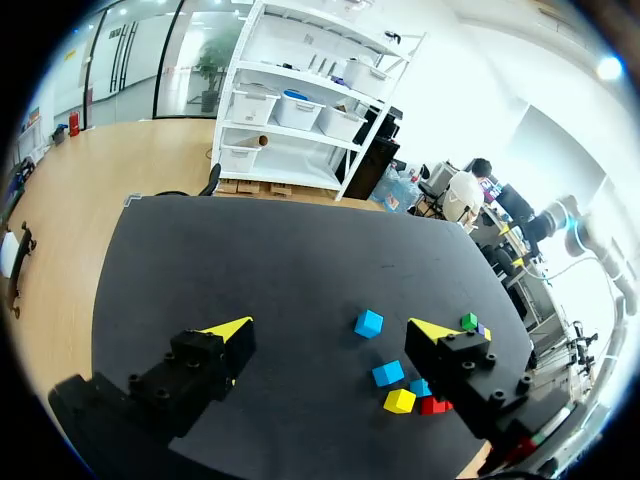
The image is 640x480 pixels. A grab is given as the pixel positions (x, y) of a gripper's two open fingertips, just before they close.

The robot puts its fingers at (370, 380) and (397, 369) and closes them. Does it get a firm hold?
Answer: Yes

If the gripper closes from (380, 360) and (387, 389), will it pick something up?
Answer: Yes

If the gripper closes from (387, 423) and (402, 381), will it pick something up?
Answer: Yes

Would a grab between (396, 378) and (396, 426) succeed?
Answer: No

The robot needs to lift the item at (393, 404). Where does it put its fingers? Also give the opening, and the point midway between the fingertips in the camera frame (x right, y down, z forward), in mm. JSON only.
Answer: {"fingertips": [[389, 421], [401, 384]], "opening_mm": 64, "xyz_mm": [98, 233, 235]}

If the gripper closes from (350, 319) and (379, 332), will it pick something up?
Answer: Yes

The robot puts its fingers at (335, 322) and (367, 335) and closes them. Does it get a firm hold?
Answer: No

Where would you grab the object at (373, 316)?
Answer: [[343, 317], [385, 331]]

